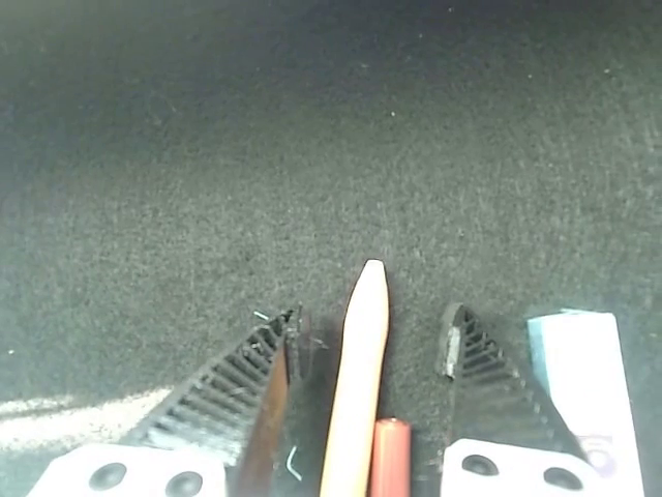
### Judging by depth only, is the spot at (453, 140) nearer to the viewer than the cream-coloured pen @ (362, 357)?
No.

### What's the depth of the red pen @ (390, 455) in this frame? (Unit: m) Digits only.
0.127

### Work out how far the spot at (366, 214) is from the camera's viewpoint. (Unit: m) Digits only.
0.151

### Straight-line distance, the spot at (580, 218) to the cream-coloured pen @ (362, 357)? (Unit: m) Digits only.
0.077

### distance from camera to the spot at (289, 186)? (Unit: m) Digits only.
0.157

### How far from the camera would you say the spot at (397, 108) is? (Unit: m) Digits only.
0.158

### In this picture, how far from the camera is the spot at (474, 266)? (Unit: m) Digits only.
0.142

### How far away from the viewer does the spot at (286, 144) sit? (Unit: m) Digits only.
0.161

